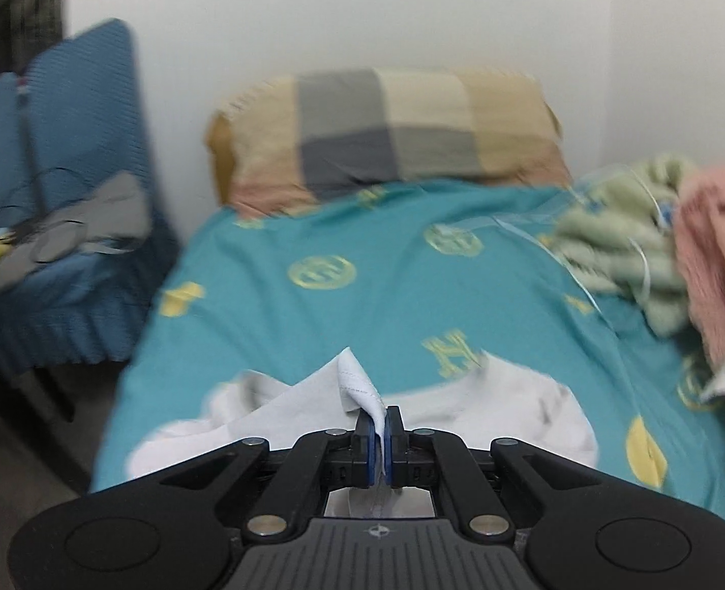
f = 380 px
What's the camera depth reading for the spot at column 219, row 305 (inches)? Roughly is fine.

Its depth is about 16 inches.

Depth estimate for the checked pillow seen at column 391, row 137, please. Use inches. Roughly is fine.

It's about 25 inches away.

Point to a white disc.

I can't see the white disc here.

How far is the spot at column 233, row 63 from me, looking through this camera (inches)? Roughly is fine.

Maybe 30 inches.

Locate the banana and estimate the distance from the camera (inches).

The camera can't see the banana from here.

